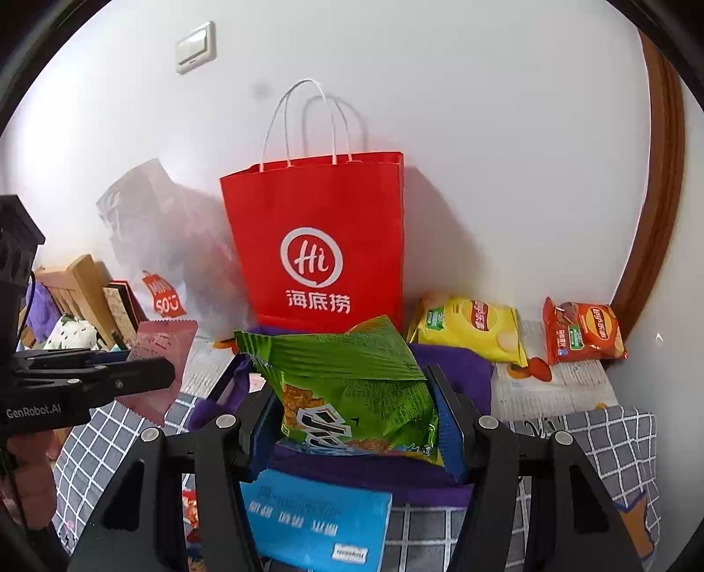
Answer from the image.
The spot at (457, 512) appears at a camera distance of 0.197 metres.
The spot at (295, 445) appears at a camera distance of 0.092 metres.
The spot at (469, 449) appears at a camera distance of 0.065 metres.
The spot at (445, 320) appears at a camera distance of 0.382 metres.
The spot at (163, 159) appears at a camera distance of 0.372 metres.
The spot at (572, 259) appears at a camera distance of 0.357 metres.
